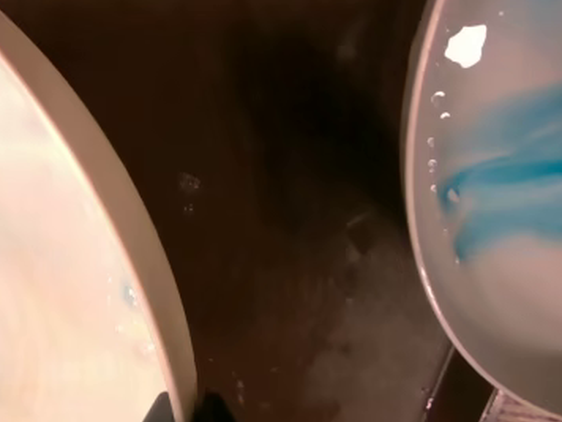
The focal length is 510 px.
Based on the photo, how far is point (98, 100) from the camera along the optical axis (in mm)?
154

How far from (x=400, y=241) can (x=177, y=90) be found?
8.6 cm

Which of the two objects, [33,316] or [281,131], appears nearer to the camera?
[33,316]

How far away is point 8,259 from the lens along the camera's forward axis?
4.07 inches

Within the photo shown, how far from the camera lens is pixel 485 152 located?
0.535 ft

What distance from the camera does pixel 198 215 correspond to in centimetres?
16.8

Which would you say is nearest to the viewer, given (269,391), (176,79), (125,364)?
(125,364)

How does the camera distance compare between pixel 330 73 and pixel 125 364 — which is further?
pixel 330 73

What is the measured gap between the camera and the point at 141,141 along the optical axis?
0.521 feet

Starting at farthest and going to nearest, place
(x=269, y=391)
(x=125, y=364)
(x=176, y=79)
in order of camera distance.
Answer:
(x=269, y=391) → (x=176, y=79) → (x=125, y=364)

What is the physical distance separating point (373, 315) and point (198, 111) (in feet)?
0.30

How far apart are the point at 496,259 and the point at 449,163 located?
35 millimetres

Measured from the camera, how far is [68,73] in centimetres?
15.1

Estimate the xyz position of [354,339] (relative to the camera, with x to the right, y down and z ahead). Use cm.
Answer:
(2.5, 4.5, 18.7)

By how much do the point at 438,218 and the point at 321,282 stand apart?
0.04 meters

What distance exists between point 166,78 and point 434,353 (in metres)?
0.13

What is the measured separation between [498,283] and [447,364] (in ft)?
0.12

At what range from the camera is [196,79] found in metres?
0.15

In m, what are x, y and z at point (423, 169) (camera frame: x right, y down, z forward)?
(0.042, -0.012, 0.164)

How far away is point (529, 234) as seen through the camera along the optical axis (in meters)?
0.17

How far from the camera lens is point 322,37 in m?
0.15

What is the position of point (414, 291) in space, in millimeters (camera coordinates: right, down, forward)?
(44, 27, 182)
